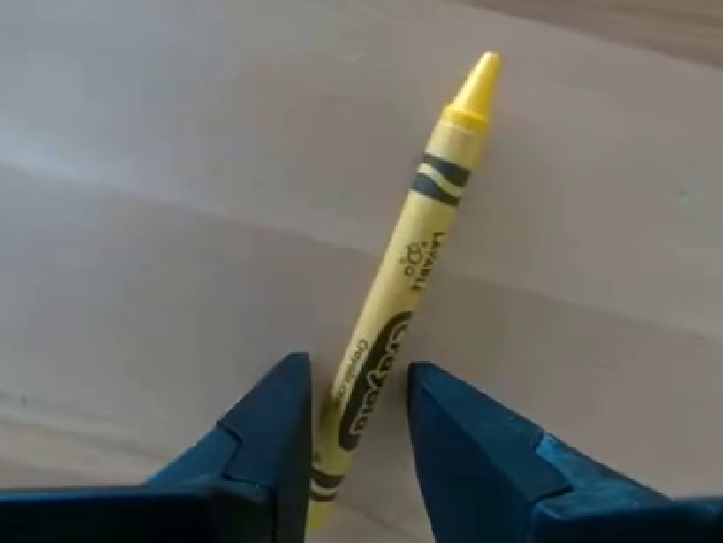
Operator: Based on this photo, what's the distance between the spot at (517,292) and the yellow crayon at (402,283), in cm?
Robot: Roughly 2.2 centimetres.
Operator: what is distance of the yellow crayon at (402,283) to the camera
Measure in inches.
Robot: Roughly 4.0 inches.
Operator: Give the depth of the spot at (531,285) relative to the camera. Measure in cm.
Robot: Roughly 10.7 centimetres.
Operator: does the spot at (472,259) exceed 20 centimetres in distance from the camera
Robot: No.
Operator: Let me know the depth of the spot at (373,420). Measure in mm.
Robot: Roughly 113 millimetres.
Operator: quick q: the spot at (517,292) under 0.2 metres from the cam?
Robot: Yes.
